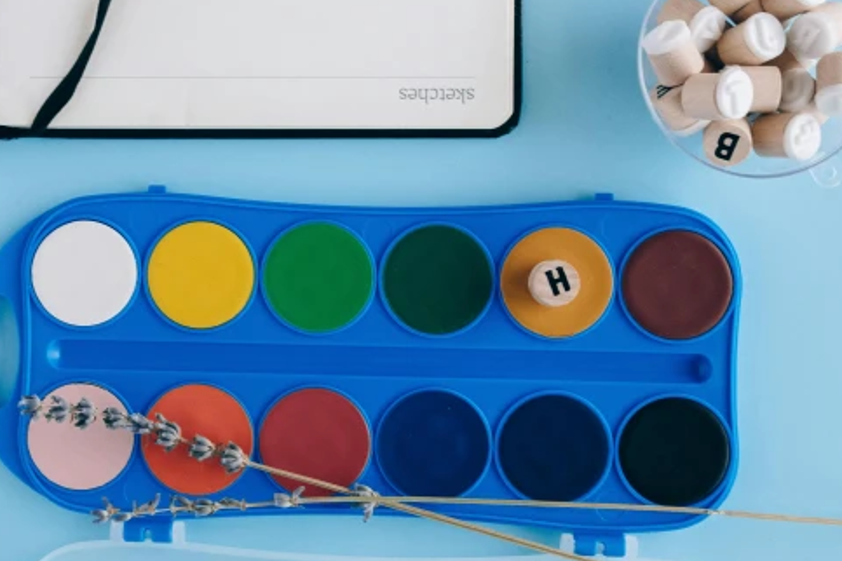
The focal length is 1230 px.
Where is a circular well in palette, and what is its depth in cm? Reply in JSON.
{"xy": [433, 445], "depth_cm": 34.1}
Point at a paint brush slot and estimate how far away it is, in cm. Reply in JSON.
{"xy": [377, 361], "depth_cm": 34.4}
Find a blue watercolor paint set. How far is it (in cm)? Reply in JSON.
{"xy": [370, 354], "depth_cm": 34.4}
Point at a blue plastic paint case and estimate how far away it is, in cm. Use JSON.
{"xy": [354, 349], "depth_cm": 34.4}
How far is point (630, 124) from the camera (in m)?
0.346
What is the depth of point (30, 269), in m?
0.347
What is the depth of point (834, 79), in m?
0.306
